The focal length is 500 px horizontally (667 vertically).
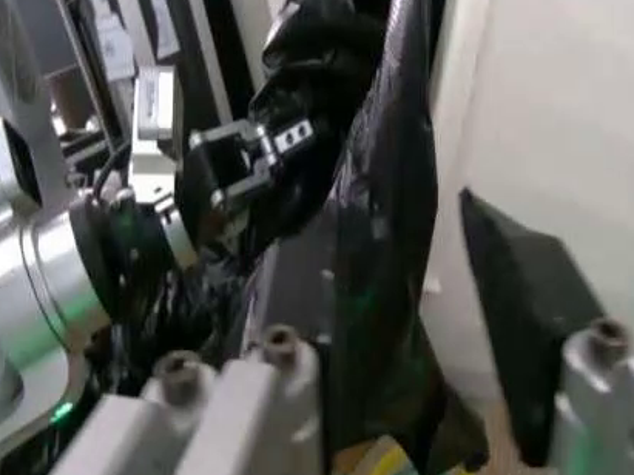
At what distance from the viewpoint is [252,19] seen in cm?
122.0

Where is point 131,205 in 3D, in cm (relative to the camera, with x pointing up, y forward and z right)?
(1.5, 31.5, -11.3)

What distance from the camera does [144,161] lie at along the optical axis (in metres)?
0.31

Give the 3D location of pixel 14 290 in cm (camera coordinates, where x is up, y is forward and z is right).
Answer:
(-2.3, 29.9, -17.4)

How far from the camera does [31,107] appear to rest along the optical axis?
62.98 inches

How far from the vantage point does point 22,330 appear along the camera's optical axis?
0.30 meters

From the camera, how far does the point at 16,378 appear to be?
310 millimetres

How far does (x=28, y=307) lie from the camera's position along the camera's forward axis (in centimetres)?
30.1

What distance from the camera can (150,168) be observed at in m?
0.31

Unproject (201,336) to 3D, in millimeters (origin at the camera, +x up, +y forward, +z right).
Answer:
(-115, 785, -177)

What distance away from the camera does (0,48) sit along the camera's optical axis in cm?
147.9

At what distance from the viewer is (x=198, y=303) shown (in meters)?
0.83
